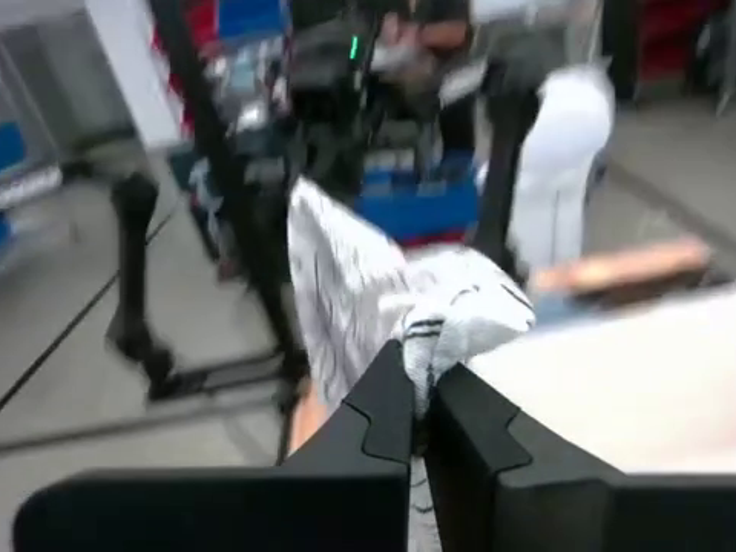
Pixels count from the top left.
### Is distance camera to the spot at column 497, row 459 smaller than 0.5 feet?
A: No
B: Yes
B

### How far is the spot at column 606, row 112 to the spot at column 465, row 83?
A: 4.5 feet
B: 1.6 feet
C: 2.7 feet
A

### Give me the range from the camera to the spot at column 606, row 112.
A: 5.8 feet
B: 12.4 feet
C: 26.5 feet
A

